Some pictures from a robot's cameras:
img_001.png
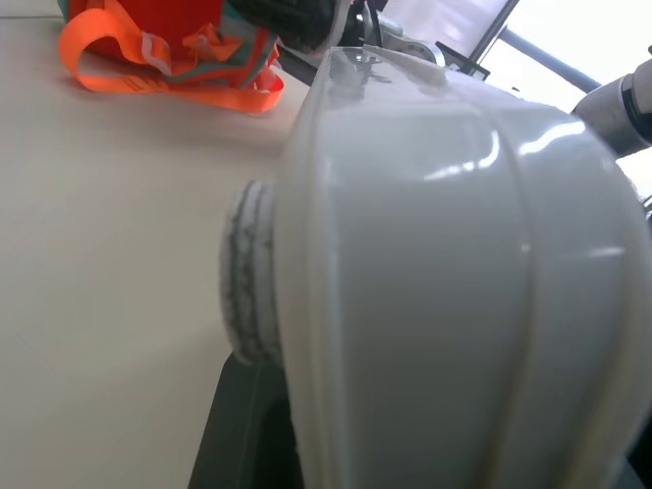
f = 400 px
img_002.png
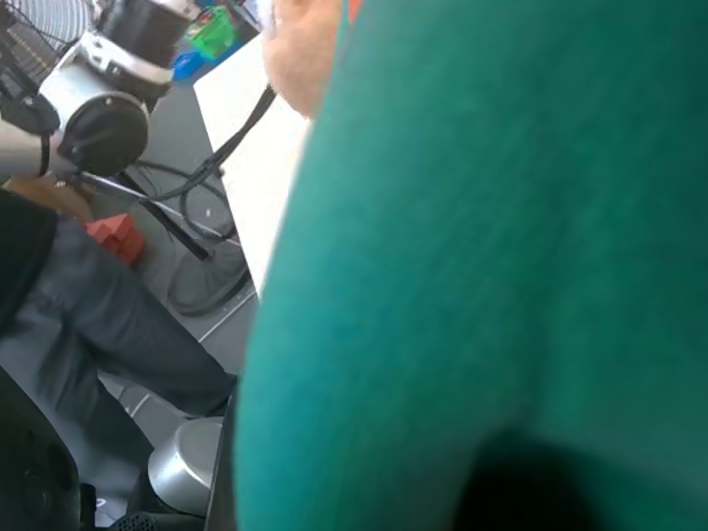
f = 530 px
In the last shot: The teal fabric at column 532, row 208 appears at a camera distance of 2.1 inches.
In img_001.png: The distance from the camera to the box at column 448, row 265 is 2.1 inches.
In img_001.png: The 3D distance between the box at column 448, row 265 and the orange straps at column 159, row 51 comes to 13.0 inches.
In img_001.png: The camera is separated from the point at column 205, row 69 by 13.1 inches.
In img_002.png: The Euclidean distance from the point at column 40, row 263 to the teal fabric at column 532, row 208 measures 33.4 inches.
